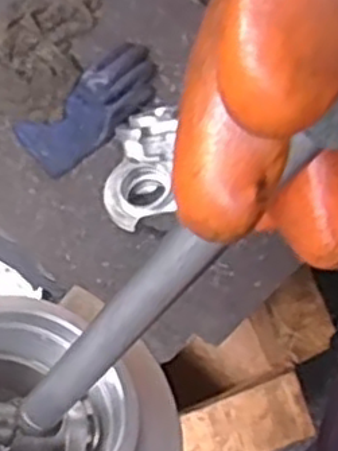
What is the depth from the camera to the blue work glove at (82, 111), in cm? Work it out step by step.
Edge pixels: (31, 155), (153, 61)
Real size across the view ≈ 22.8 cm
Apparent size = √((153 - 31)² + (155 - 61)²) = 154 px
Focal length ≈ 810 px
Depth = focal length · real size / apparent size = 810 · 22.8 / 154 = 119.9 cm
